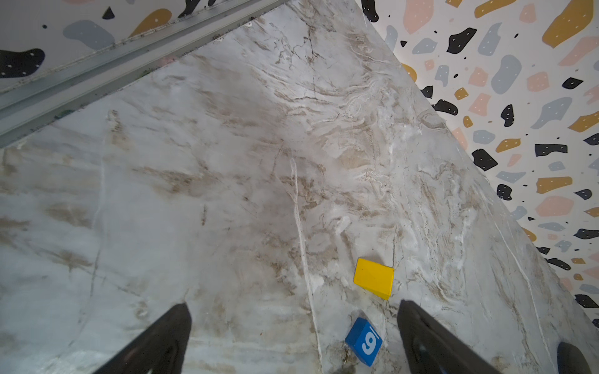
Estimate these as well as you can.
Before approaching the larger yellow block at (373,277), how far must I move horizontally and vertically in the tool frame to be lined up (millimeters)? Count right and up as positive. [+93, -102]
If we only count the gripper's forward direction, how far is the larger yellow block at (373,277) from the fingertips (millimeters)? 119
